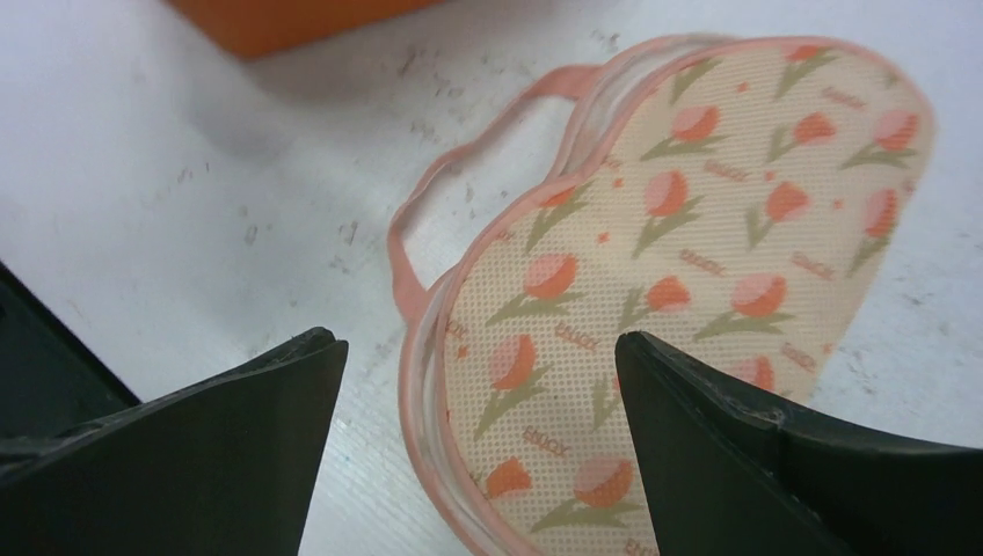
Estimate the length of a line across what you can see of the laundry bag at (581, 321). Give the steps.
Physical span ≈ 32.5 cm
Edges: (422, 483), (854, 45)
Apparent span = sqrt((854 - 422)^2 + (483 - 45)^2) = 615 px
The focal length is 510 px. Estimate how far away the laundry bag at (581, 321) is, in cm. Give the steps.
Depth = focal length * physical span / apparent span = 510 * 32.5 / 615 = 27.0 cm
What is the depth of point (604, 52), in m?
0.33
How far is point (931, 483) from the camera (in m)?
0.05
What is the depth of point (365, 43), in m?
0.33
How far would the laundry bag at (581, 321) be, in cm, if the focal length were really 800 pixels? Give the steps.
Depth = focal length * physical span / apparent span = 800 * 32.5 / 615 = 42.3 cm
